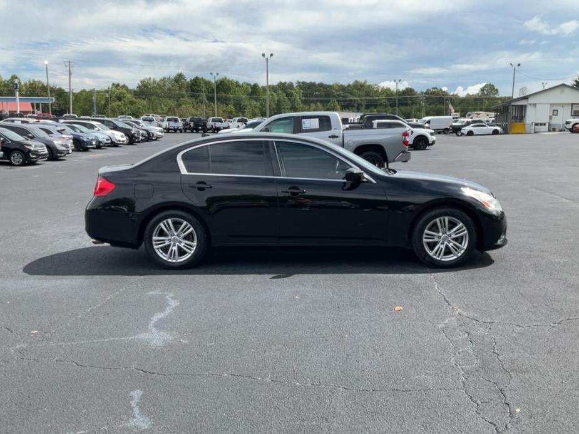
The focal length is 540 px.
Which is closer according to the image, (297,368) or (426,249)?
(297,368)

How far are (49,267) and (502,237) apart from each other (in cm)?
553

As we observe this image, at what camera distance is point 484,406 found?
10.8 ft

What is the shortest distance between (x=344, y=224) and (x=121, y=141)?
33.0 meters

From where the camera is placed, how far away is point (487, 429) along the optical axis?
10.1ft

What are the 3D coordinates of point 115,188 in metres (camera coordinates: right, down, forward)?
(-2.10, -0.34, 6.50)

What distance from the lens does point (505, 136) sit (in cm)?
5069

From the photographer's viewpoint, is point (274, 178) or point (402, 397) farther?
point (274, 178)

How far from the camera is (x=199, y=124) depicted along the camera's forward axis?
205 feet

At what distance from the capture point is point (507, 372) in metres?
3.73

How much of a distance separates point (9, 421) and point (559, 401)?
3.35 m

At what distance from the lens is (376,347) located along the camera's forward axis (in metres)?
4.16

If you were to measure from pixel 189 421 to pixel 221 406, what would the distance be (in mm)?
236

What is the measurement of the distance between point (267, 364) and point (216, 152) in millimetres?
3357

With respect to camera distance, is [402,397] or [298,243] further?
[298,243]

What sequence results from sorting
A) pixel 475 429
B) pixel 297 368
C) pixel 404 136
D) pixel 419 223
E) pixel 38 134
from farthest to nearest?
pixel 38 134
pixel 404 136
pixel 419 223
pixel 297 368
pixel 475 429

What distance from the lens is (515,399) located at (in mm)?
3373

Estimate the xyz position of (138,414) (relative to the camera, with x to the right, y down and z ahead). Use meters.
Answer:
(-0.92, 1.20, 3.27)

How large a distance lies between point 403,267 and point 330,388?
3.12 m

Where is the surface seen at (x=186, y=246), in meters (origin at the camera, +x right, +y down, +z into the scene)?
(-1.22, 0.35, 6.43)

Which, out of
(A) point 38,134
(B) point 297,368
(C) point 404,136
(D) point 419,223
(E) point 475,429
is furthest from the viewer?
(A) point 38,134

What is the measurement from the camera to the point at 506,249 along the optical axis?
285 inches

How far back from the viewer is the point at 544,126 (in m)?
65.2
